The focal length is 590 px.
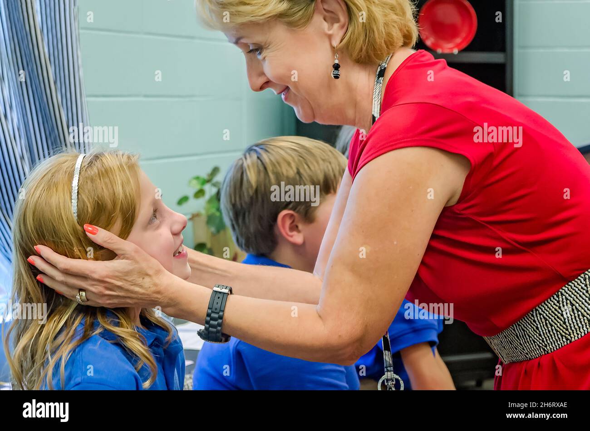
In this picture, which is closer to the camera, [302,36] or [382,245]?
[382,245]

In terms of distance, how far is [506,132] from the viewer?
0.89 metres

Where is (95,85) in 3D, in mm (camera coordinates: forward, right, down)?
(2086, -701, -457)

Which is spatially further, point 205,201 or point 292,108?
point 292,108

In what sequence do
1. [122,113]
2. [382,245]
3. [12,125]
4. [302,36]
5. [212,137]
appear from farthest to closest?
[212,137]
[122,113]
[12,125]
[302,36]
[382,245]

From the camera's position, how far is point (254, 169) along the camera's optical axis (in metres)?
1.52

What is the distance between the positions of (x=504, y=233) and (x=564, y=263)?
0.11 metres

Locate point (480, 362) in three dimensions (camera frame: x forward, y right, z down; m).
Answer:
(2.30, 0.72, 0.57)

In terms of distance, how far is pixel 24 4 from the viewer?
58.4 inches

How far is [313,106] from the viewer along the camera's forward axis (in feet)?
3.63

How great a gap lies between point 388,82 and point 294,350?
18.5 inches

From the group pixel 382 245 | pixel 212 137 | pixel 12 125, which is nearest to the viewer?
pixel 382 245

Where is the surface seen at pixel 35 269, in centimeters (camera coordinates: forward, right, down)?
(108, -47, 10)

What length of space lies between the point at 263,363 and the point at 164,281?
1.22ft

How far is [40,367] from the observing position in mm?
1034

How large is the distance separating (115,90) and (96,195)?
1220 millimetres

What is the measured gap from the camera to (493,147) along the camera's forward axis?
87 cm

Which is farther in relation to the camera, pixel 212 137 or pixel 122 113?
pixel 212 137

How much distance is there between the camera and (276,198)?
4.93ft

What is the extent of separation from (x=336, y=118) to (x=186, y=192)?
1.47m

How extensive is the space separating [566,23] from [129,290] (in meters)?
2.70

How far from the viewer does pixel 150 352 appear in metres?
1.09

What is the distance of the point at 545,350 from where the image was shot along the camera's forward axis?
3.18 ft
